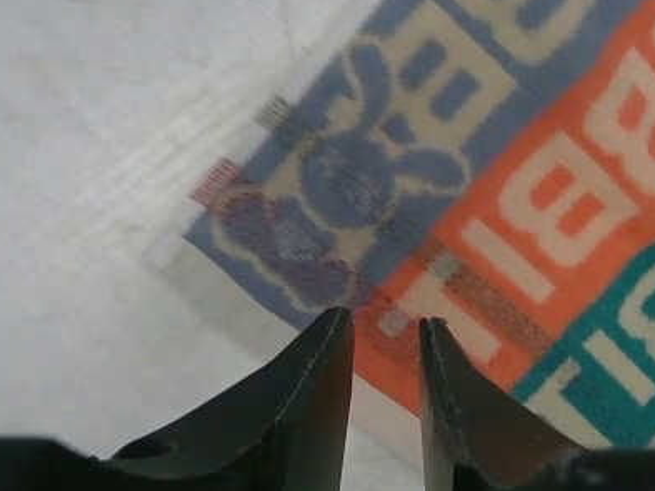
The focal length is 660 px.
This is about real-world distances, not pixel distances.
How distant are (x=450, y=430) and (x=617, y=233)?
16.7 centimetres

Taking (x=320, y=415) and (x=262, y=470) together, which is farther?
(x=320, y=415)

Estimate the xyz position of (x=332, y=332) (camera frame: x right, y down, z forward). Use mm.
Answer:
(1, 17, 129)

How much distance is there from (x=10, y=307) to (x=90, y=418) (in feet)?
0.148

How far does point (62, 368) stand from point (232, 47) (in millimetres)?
118

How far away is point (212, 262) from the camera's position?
0.720 feet

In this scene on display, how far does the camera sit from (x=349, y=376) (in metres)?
0.147

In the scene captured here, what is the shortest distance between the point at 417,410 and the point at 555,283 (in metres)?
0.067

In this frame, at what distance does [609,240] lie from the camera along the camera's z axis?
0.222m

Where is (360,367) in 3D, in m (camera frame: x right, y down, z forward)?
(0.012, 0.042, 0.229)

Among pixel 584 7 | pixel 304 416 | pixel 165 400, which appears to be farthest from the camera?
pixel 165 400

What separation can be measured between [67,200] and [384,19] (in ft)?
0.373

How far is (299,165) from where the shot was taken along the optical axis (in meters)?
0.213

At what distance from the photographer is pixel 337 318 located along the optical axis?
0.142 metres

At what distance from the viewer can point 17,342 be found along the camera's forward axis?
22.3cm

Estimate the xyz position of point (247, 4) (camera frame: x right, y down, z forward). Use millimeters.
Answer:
(-24, -73, 202)

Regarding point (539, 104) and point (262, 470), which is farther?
point (539, 104)

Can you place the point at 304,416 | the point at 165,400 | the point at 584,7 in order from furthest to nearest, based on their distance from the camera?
the point at 165,400 → the point at 584,7 → the point at 304,416

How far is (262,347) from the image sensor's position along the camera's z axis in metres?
0.226

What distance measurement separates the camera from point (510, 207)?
0.716 ft

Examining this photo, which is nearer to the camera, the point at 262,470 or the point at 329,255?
the point at 262,470

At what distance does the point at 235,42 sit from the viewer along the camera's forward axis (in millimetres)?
205

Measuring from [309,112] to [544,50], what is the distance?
7.9cm
